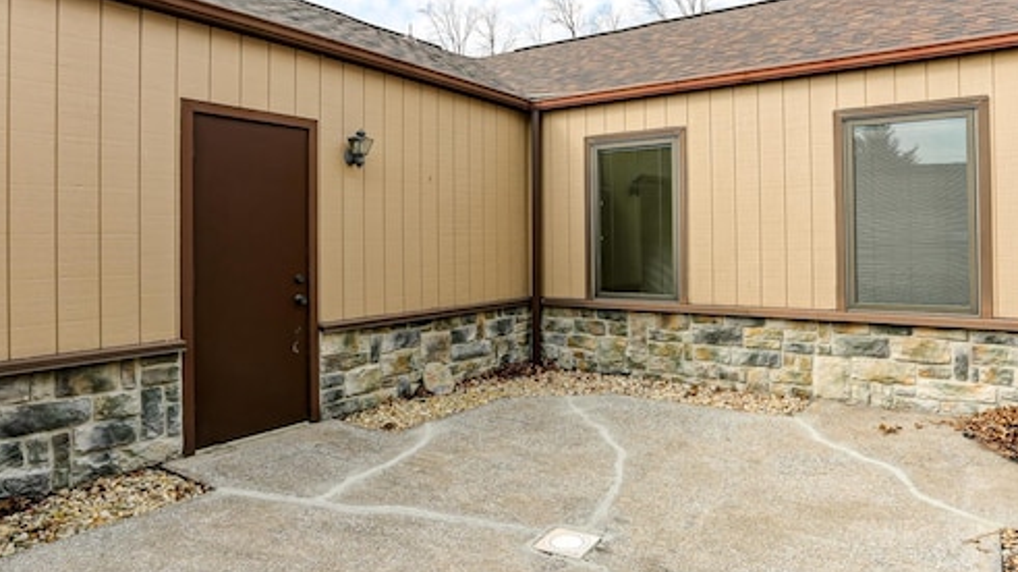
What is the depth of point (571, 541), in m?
2.801
